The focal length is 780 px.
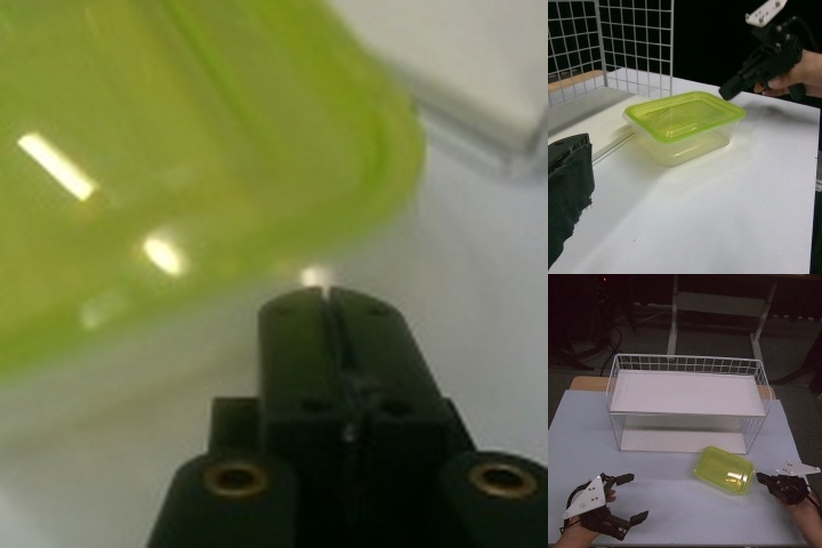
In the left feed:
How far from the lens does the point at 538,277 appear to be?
175mm

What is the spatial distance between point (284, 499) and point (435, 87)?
0.463 ft

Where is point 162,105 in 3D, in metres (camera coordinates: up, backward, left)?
(0.039, -0.183, 0.026)

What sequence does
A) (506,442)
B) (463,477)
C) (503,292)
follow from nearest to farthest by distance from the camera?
(463,477)
(506,442)
(503,292)

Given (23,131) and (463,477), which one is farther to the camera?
(23,131)

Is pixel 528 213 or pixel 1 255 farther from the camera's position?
pixel 528 213

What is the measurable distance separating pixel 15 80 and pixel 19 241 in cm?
5.2

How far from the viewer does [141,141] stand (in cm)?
17.8

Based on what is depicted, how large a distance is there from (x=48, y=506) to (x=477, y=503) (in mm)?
98

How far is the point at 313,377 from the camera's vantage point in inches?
3.37

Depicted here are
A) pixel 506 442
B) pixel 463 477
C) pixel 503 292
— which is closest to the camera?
pixel 463 477

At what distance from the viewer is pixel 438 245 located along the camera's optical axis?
17.9cm

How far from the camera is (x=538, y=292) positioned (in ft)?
0.566

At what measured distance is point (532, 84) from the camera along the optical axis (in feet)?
0.619

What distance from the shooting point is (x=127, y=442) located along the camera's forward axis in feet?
0.493

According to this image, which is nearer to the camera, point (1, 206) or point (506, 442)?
point (506, 442)

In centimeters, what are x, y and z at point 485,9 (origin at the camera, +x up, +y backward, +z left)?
(6.7, -20.3, -5.3)

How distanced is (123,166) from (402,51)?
0.244 feet

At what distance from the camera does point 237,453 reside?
7.7 centimetres

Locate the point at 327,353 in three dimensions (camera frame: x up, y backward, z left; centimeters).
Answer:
(-0.9, -9.1, -0.6)

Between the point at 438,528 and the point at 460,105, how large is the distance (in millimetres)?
134

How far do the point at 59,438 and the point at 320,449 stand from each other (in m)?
0.087

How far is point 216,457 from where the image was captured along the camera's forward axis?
0.076 meters
